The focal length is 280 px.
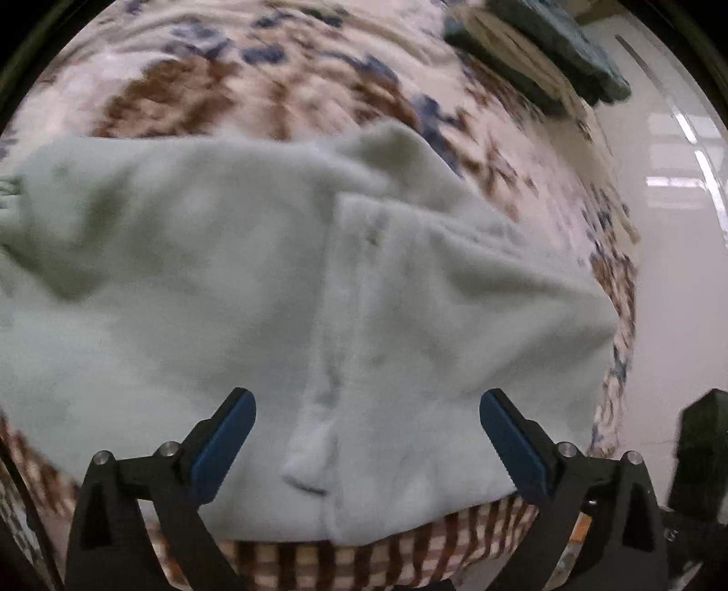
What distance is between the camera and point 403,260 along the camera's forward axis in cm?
15.3

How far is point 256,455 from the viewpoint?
0.133m

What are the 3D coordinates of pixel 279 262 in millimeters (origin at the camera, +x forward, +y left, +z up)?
(151, 49, 28)

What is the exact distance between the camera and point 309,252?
0.156 m

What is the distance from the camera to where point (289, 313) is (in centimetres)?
15.1

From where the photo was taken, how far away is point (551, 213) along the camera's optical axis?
261 millimetres

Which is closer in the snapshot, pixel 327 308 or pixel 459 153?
pixel 327 308

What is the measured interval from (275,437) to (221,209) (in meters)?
0.134

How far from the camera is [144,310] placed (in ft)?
0.399

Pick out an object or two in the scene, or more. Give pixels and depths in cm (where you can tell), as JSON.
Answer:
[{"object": "pale mint fleece pants", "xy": [282, 291], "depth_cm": 15.0}, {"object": "floral cover", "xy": [255, 91], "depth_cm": 15.6}, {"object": "dark teal folded cloth", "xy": [564, 49]}]

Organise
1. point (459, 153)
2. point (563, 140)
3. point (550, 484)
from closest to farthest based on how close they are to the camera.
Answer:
point (550, 484)
point (459, 153)
point (563, 140)

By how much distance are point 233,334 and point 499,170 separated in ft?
0.909

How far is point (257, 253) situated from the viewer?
147 millimetres

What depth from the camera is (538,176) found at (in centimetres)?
26.2

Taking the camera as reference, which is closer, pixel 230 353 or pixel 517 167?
pixel 230 353

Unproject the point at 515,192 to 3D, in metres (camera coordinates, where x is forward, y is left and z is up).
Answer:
(0.238, -0.153, 0.124)

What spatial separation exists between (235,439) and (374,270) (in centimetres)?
11.0

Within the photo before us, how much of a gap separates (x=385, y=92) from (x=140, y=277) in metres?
0.247
